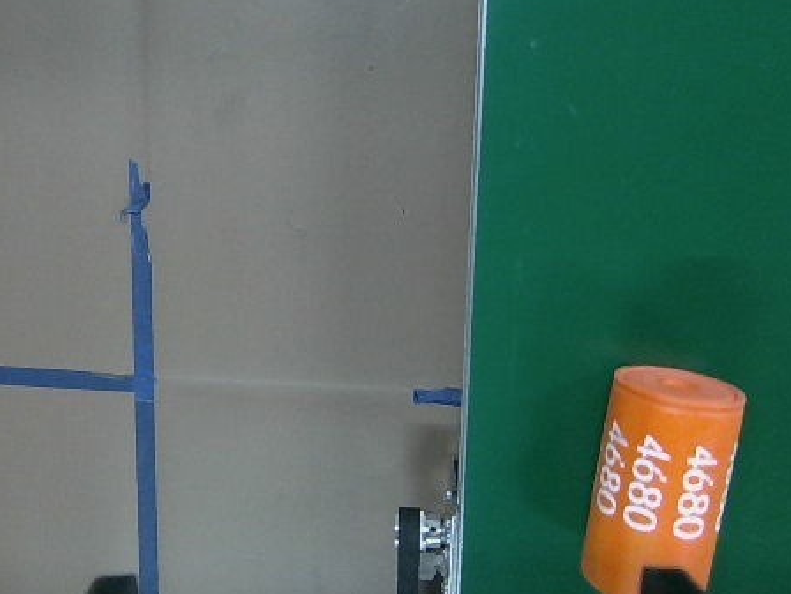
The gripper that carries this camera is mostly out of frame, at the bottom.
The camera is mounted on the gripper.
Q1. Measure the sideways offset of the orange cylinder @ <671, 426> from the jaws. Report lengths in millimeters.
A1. 108 mm right

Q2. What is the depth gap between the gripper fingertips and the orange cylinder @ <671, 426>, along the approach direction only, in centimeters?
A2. 12.4 cm

